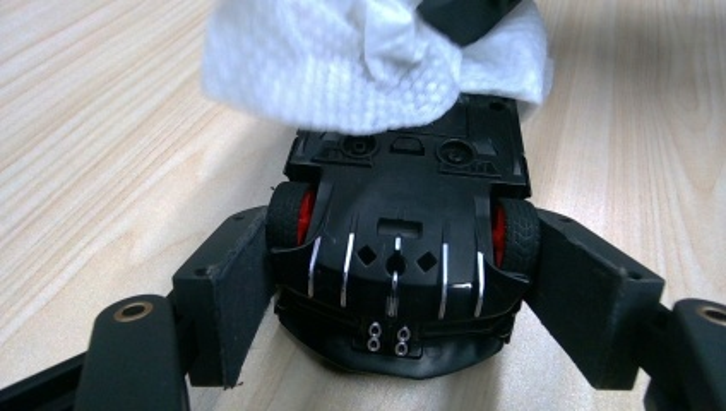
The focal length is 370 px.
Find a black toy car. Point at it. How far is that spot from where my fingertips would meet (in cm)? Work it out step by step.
Where the fingertips would meet: pixel (394, 230), depth ~ 11.4 cm
Black toy car: pixel (401, 228), depth ~ 8.1 cm
Ahead = object depth - fingertip depth = 8.1 - 11.4 = -3.3 cm
Right of the fingertips ~ -0.1 cm
Down from the fingertips ~ -0.2 cm
Straight-line distance = sqrt(ahead**2 + right**2 + down**2) = sqrt((-3.3)**2 + (-0.1)**2 + (-0.2)**2) = 3.3 cm
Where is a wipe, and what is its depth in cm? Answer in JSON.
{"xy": [341, 65], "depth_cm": 10.2}
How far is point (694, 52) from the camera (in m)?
0.199
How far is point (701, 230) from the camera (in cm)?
13.6
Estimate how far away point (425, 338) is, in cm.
8.3
